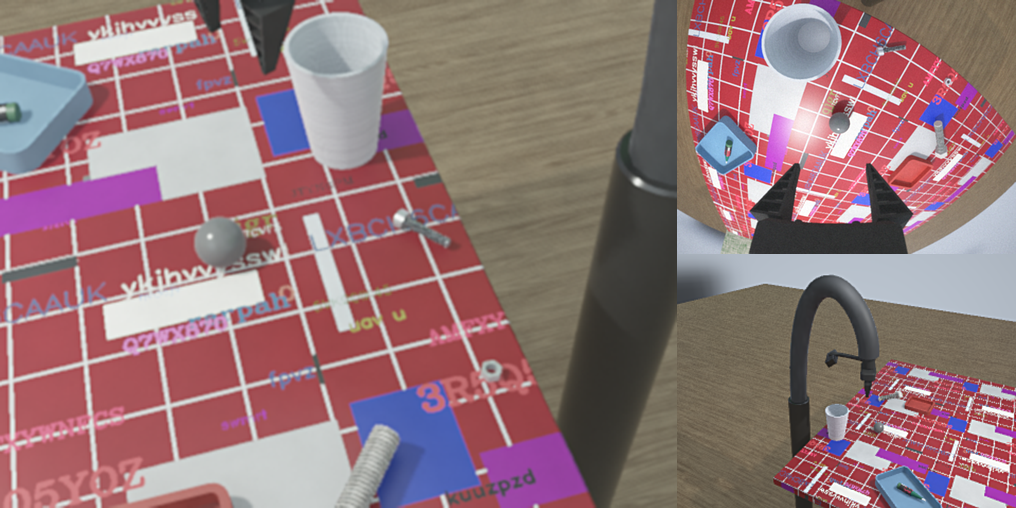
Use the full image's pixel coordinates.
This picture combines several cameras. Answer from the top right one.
<question>For this image, is the ball @ <839, 123> less than 10 cm away from the camera? Reply YES or NO.</question>
<answer>NO.</answer>
<question>Ranking the marker @ <727, 149> and the bolt @ <890, 49> by distance from the camera, which comes out farther? Answer in a sentence.</question>
<answer>The marker is further away.</answer>
<question>Point <928, 86> is how far from the camera? I need it in centimetres. Answer in a sentence.</question>
<answer>I'd estimate 29.3 cm.</answer>
<question>Say the depth of the tray @ <910, 172>. I need it in centimetres. Tell me briefly.</question>
<answer>Roughly 43.1 cm.</answer>
<question>Distance, the marker @ <727, 149> to the nut @ <947, 80>? I need it in centimetres. Answer in a sentence.</question>
<answer>I get 50.5 cm.</answer>
<question>Could you estimate how far the nut @ <947, 80> is from the camera? I need it in centimetres. Answer in a sentence.</question>
<answer>I'd say 27.7 cm.</answer>
